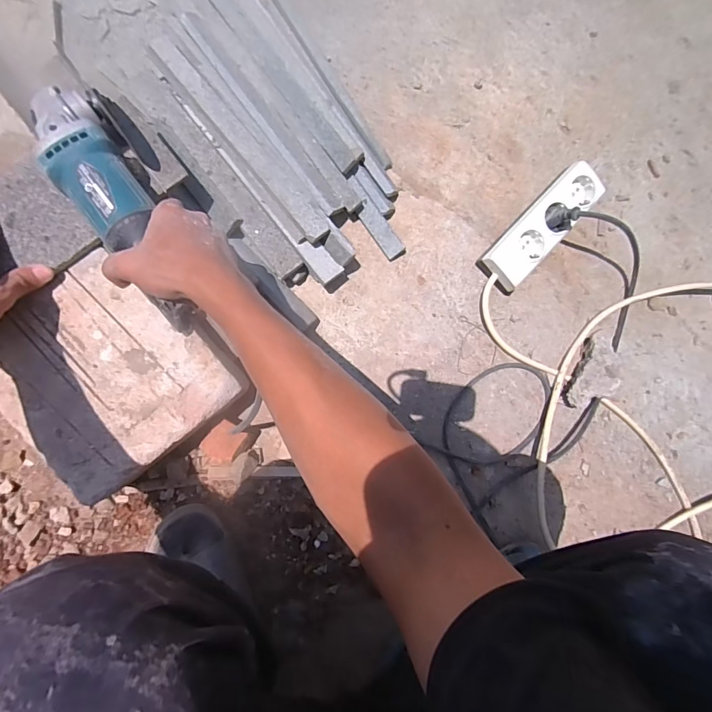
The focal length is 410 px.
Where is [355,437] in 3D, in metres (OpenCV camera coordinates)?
(0.000, 0.051, 0.254)

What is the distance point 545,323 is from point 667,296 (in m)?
0.194

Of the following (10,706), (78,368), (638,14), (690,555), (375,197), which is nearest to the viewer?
(10,706)

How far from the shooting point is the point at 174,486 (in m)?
0.512

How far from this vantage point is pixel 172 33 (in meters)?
0.498

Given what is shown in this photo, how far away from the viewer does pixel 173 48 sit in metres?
0.485

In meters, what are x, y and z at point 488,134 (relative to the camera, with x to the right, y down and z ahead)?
(0.187, -0.315, 0.576)

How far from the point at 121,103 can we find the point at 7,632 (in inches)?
18.26

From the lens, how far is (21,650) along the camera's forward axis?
0.482 feet

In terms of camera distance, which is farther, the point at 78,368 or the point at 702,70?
the point at 702,70

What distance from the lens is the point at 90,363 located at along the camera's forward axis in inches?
16.49

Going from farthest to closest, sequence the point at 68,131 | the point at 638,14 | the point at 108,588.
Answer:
1. the point at 638,14
2. the point at 68,131
3. the point at 108,588

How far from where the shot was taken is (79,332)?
418mm

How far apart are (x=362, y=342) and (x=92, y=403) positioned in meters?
0.316

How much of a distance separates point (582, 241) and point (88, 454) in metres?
0.672

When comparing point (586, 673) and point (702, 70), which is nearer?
point (586, 673)

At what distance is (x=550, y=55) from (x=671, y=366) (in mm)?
486

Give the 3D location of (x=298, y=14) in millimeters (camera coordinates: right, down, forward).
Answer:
(-79, -465, 552)

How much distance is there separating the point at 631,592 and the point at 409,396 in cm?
36.9

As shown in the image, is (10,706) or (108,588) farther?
(108,588)

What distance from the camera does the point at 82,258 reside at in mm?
417

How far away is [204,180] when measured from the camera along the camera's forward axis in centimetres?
47.9

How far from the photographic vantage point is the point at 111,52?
52.6cm
